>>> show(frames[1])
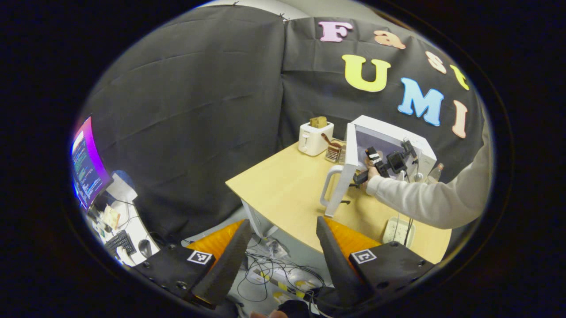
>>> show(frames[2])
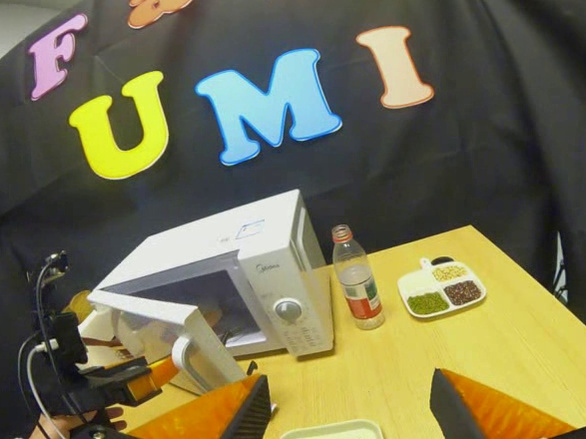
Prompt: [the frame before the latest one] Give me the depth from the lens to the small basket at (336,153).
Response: 0.715 metres.

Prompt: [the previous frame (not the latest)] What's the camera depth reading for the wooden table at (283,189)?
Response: 0.565 metres.

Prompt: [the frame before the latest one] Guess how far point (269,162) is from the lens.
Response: 0.734 metres.

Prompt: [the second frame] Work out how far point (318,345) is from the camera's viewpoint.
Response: 0.498 metres.

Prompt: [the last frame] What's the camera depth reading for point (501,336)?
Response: 0.394 metres.

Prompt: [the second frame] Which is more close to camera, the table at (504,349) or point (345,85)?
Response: The table at (504,349).

